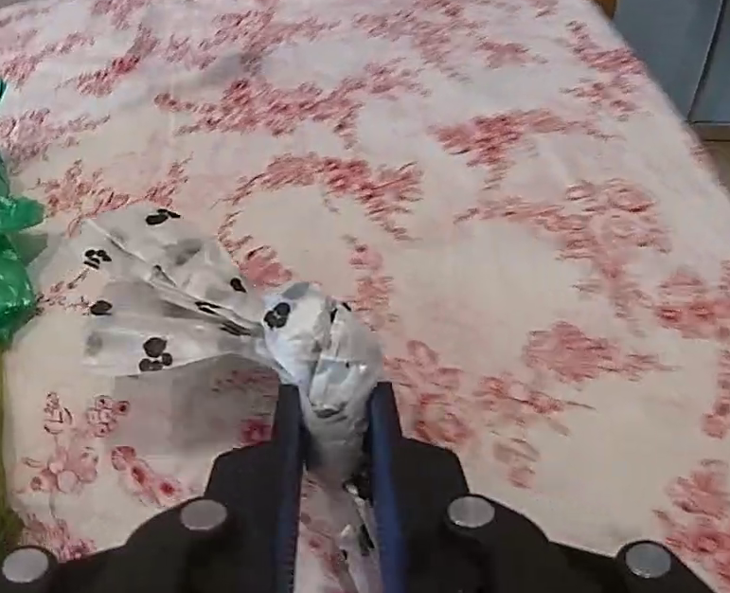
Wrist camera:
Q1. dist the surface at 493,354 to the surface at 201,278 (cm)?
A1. Approximately 8.2 cm

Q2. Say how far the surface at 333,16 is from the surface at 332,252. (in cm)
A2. Approximately 17.5 cm

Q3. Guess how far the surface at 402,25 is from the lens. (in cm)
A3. Approximately 28.2 cm

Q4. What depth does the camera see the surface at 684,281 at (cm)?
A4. Approximately 17.3 cm

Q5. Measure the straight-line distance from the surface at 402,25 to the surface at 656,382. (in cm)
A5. Approximately 22.1 cm

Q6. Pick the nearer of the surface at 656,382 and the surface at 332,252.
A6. The surface at 656,382

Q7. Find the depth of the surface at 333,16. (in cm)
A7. Approximately 29.2 cm

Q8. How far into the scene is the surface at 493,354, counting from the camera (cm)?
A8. Approximately 16.0 cm

